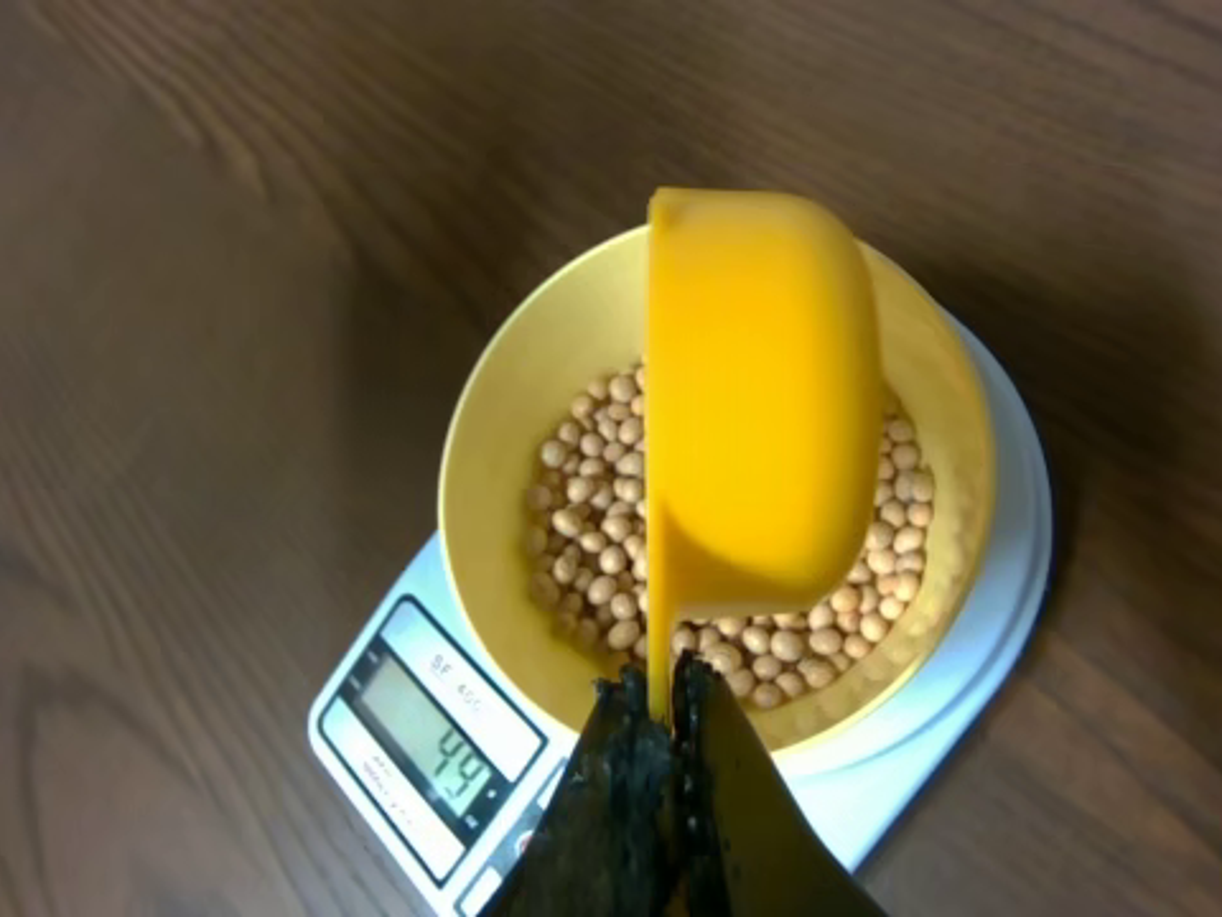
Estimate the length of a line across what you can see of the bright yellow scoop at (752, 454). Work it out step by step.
True size ~ 2.9 cm
Endpoints: (647, 454), (877, 454)
Size in pixels = 877 - 647 = 230 px
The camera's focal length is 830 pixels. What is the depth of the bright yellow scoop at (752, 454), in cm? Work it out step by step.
Depth = focal length * true size / size in pixels = 830 * 2.9 / 230 = 10.5 cm
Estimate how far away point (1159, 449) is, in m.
0.222
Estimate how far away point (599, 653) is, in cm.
19.6
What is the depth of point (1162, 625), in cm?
21.0
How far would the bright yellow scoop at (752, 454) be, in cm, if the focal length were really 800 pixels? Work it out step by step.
Depth = focal length * true size / size in pixels = 800 * 2.9 / 230 = 10.1 cm
